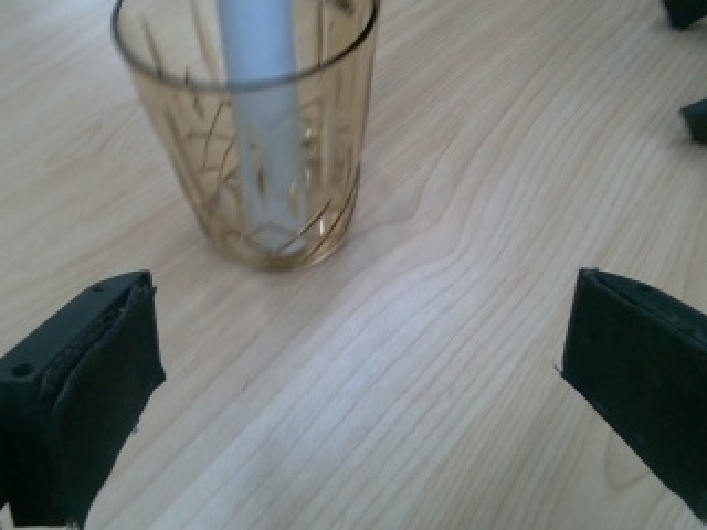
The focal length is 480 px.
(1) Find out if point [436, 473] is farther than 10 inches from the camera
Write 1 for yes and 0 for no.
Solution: 0
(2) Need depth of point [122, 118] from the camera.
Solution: Roughly 9.7 inches.
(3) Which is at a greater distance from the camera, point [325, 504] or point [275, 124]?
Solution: Point [325, 504] is more distant.
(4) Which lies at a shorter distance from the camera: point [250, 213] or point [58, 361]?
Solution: The nearer one is point [58, 361].
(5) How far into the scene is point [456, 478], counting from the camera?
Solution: That's 6.6 inches.
